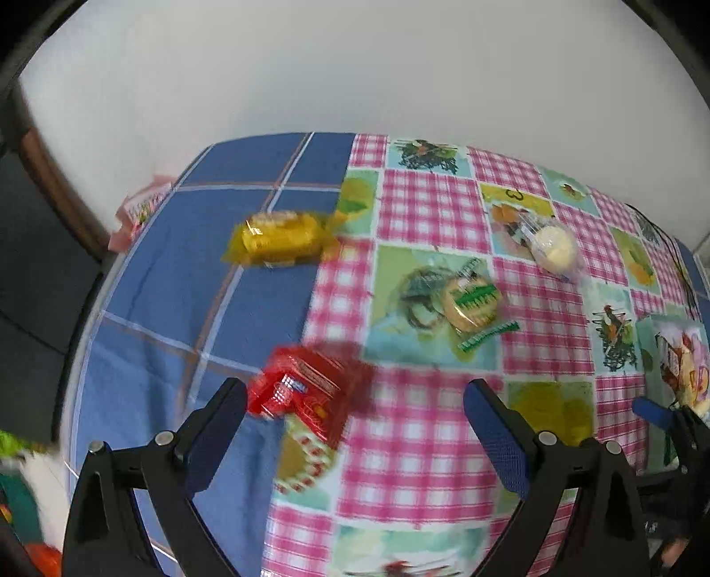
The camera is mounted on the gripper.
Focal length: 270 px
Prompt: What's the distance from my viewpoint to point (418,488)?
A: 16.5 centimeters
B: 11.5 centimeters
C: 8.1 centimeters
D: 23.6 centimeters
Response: A

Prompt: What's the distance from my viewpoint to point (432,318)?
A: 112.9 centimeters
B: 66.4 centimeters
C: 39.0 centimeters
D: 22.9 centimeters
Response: D

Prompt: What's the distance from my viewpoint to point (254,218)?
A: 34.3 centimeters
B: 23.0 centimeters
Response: B

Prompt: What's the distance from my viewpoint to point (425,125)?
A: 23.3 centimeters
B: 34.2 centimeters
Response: B

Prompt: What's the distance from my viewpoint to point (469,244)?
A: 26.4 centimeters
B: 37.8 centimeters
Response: A

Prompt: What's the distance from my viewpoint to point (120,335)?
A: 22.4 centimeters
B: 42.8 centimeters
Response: A

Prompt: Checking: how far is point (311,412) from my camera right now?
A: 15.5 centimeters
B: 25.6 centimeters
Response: A

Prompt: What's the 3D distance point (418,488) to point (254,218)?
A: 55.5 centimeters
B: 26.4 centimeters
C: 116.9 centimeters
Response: B

